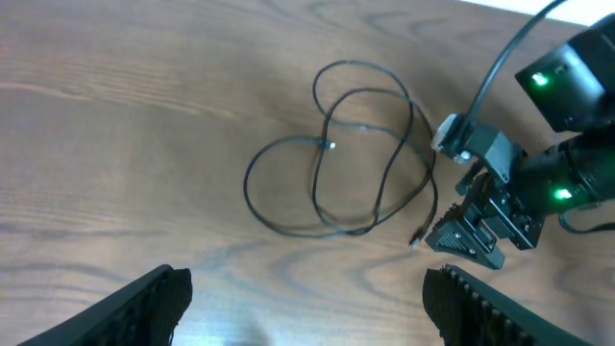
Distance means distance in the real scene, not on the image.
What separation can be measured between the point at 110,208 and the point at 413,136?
0.47 m

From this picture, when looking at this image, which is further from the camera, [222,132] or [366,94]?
[366,94]

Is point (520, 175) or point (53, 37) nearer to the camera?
point (520, 175)

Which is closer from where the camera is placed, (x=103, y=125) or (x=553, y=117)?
(x=553, y=117)

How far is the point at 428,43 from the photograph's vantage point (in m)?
0.60

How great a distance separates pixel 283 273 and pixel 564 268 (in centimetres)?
45.3

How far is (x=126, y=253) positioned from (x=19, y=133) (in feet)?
0.74

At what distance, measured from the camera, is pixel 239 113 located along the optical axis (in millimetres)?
487

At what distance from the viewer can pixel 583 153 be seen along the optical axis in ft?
0.79

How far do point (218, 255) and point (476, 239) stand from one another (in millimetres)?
309

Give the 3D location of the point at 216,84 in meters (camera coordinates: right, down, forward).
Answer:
(-0.149, -0.142, 0.497)

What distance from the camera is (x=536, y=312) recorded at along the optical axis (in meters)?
0.47

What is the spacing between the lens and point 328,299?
42.4cm

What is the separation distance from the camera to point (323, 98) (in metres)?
0.52

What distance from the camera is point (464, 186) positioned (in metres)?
0.39

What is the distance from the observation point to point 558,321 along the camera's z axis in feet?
1.54

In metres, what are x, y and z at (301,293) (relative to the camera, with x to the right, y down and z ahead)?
(-0.012, 0.162, 0.420)

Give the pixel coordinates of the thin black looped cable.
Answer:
[248, 185]
